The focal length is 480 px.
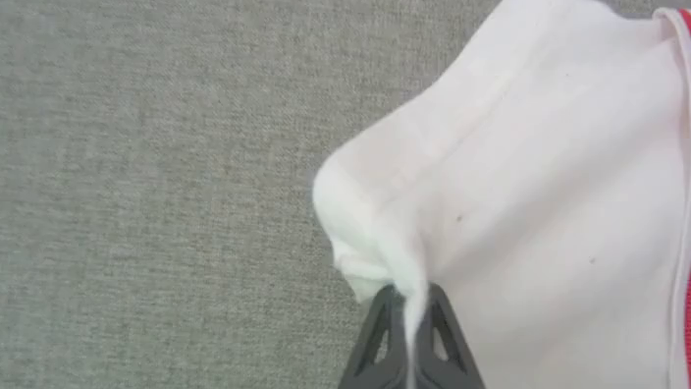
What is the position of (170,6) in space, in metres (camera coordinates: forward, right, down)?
(0.162, -0.052, -0.057)

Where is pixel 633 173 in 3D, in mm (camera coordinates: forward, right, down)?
(127, 80, -6)

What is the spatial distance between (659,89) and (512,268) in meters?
0.072

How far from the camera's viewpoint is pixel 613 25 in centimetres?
14.3

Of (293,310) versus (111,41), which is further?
(111,41)

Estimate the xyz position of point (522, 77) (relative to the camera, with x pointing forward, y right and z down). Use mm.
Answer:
(138, 51, -34)

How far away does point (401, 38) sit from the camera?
0.506 ft

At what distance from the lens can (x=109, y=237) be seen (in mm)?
137

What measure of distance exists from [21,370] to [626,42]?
0.188 metres

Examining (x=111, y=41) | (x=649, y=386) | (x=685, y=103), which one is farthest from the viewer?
(x=111, y=41)

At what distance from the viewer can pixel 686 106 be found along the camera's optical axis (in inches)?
5.22

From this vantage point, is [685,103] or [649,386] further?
[685,103]

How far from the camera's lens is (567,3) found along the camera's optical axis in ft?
0.473

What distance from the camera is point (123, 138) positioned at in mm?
146

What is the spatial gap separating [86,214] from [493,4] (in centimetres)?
13.5

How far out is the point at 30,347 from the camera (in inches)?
5.10

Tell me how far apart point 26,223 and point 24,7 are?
0.070 m

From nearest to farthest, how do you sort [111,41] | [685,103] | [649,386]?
[649,386] → [685,103] → [111,41]

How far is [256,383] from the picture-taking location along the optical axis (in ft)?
0.405

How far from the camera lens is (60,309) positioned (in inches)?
5.19

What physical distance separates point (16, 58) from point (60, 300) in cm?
7.4

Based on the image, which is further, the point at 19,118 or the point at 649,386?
the point at 19,118

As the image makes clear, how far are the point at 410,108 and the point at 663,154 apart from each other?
0.074m
